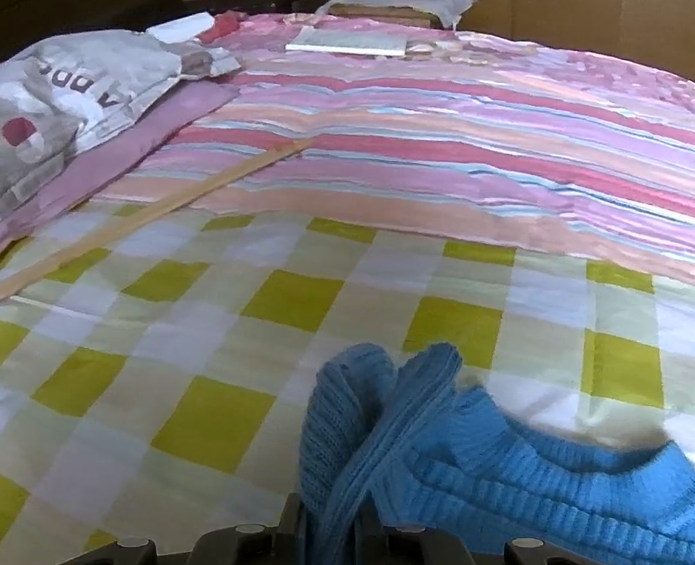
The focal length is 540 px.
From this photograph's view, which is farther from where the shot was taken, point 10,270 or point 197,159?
point 197,159

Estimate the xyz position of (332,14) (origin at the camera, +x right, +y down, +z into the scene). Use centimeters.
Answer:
(-3.1, -63.3, 115.4)

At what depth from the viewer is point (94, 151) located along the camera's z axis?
1.934 ft

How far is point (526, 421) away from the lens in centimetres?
28.4

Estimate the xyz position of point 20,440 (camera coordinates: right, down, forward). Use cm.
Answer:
(-20.9, 9.3, 28.7)

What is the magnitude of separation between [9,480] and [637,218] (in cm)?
54.6

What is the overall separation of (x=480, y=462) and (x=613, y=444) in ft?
0.27

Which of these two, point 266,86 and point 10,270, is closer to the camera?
point 10,270

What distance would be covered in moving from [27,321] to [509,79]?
71.6cm

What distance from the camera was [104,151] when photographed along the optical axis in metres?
0.59

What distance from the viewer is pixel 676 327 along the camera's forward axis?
334 millimetres

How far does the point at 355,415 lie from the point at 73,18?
1143mm

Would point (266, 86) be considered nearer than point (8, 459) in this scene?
No

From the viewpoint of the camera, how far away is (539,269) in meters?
0.39

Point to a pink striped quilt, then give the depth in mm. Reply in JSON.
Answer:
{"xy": [477, 165], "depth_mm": 543}

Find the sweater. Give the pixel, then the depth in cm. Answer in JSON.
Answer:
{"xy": [564, 497], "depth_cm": 23.6}

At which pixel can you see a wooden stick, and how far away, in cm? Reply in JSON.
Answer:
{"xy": [116, 230], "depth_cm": 49.2}

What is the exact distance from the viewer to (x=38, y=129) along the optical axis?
52.3cm

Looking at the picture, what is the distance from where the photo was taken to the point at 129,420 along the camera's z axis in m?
0.30

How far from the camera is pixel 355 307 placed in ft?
1.21
